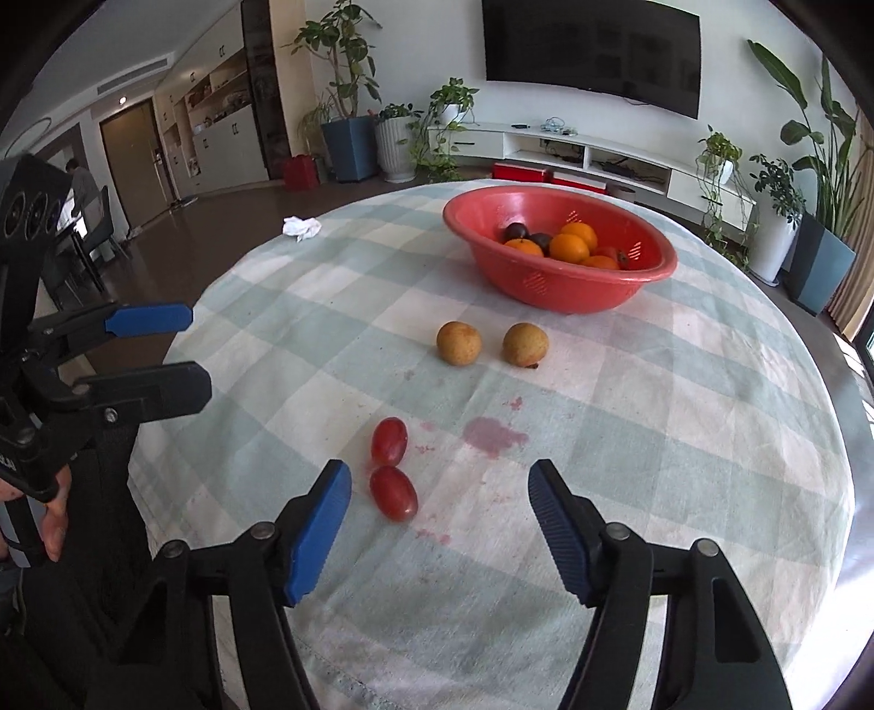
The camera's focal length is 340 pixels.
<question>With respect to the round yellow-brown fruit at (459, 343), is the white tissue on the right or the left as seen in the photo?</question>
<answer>Left</answer>
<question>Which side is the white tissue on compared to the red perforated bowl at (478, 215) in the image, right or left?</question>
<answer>Left</answer>
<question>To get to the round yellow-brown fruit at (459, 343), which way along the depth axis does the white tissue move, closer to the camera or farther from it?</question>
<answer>Closer</answer>
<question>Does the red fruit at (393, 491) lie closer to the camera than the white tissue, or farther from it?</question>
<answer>Closer</answer>
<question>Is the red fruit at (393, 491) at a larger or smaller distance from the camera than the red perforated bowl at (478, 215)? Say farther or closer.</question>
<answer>Closer</answer>
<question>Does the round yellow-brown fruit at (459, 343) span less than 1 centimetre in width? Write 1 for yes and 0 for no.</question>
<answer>0</answer>
